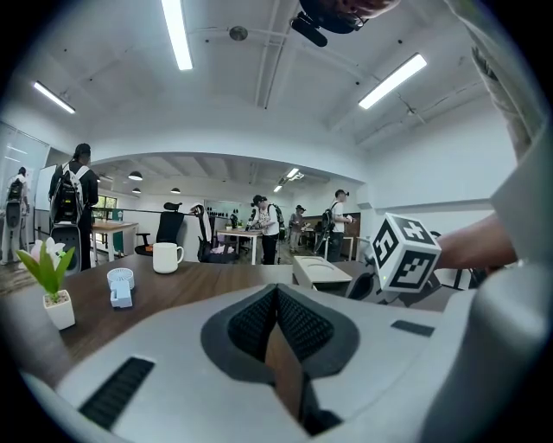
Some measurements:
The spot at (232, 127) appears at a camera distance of 2.17 metres.
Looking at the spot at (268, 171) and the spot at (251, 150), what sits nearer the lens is the spot at (251, 150).
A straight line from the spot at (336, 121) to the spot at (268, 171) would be 3.29 metres long.
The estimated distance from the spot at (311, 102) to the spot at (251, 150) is 1.66 metres.
